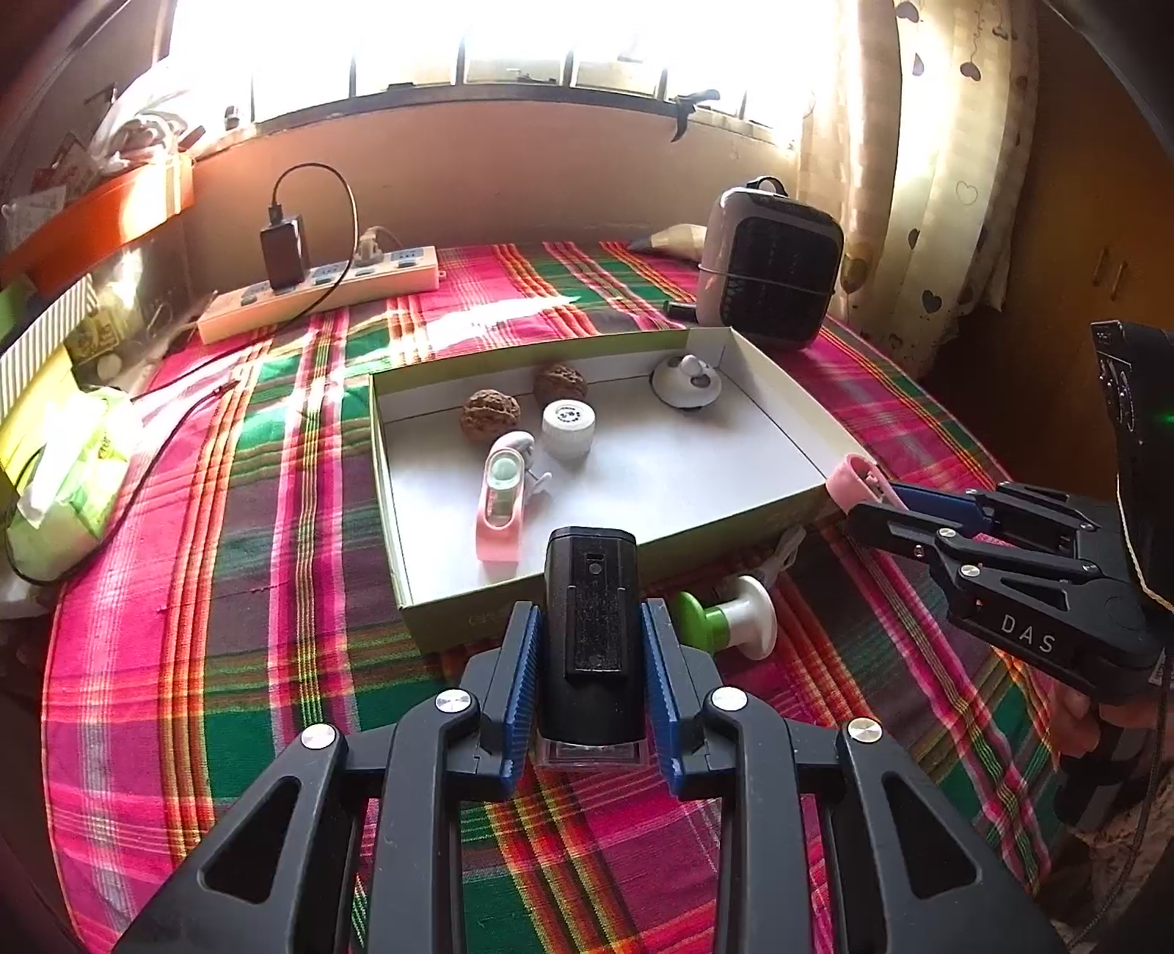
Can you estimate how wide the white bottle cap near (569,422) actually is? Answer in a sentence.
I'd say 1.0 inches.

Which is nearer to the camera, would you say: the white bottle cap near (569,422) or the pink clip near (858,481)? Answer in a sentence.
The pink clip sits closer.

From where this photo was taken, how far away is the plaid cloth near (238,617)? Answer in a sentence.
It's roughly 6.0 inches from the lens.

